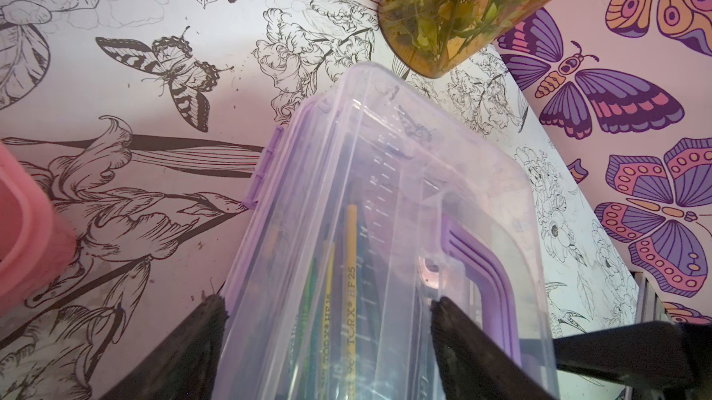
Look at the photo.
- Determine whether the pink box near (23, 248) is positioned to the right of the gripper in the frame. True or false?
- false
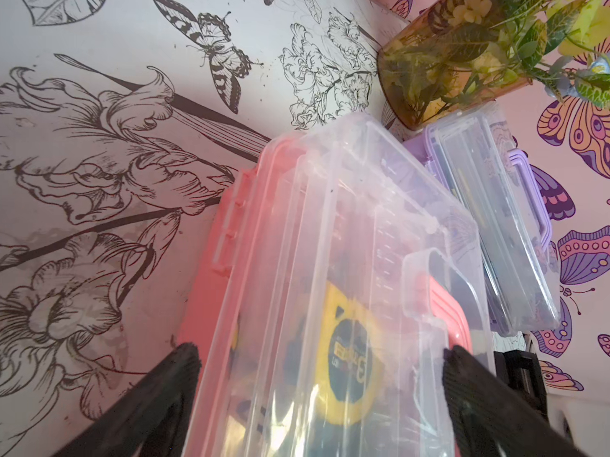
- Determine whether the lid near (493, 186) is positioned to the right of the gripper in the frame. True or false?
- true
